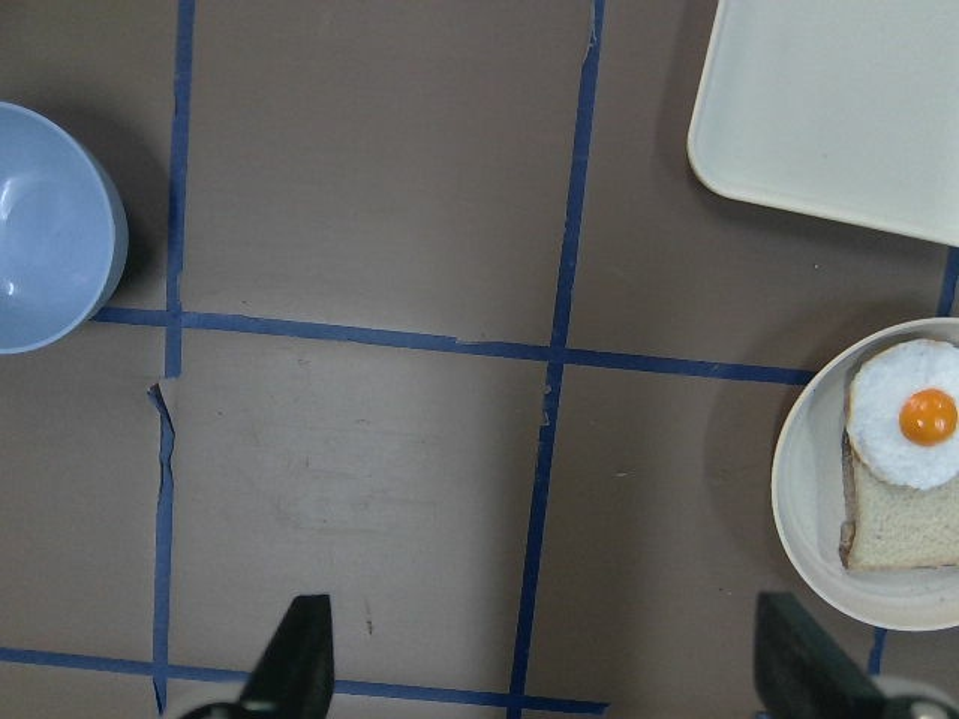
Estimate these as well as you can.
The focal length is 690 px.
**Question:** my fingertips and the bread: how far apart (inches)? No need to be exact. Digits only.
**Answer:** 15

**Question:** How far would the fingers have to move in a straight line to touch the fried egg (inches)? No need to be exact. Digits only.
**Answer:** 14

